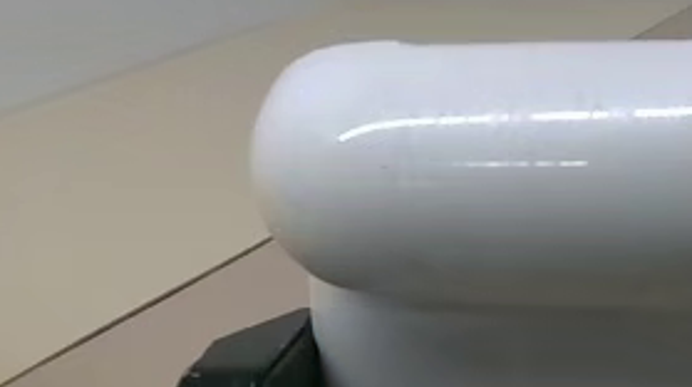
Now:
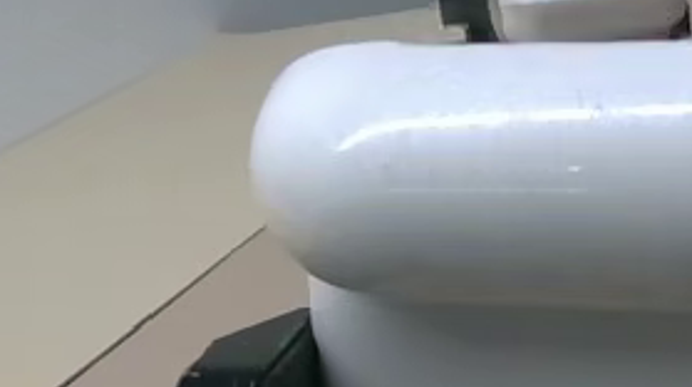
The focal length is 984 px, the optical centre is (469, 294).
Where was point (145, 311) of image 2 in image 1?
[254, 239]
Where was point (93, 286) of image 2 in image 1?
[206, 207]
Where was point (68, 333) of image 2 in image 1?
[177, 247]
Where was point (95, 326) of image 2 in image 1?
[204, 245]
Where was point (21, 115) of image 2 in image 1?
[157, 35]
